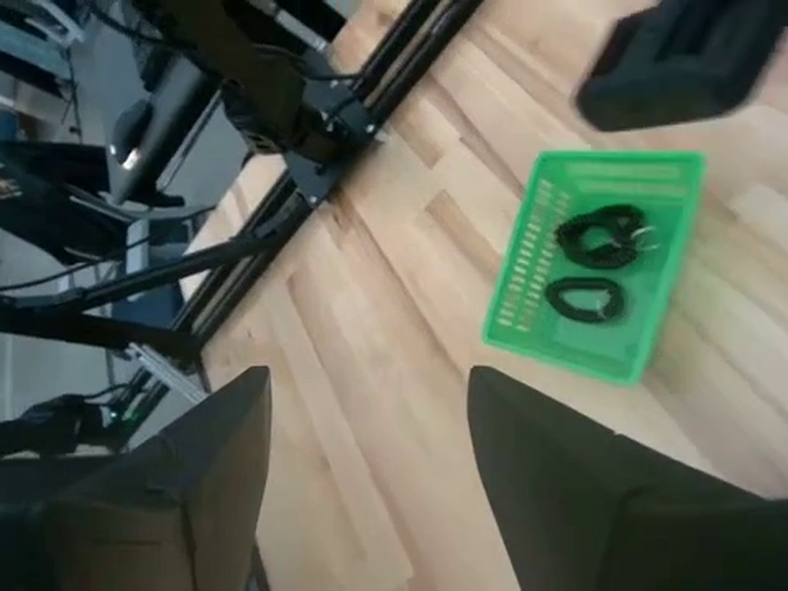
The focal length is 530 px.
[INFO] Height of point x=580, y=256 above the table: 0.018 meters.
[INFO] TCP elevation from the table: 0.343 meters.
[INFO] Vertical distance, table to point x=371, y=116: 0.016 meters.
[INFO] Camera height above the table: 0.429 meters.
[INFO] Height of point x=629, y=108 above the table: 0.239 meters.
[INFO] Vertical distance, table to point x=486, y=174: 0.000 meters.
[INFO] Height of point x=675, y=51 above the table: 0.242 meters.
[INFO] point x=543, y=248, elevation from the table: 0.022 meters.
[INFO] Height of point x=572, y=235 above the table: 0.019 meters.
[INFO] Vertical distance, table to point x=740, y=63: 0.244 meters.
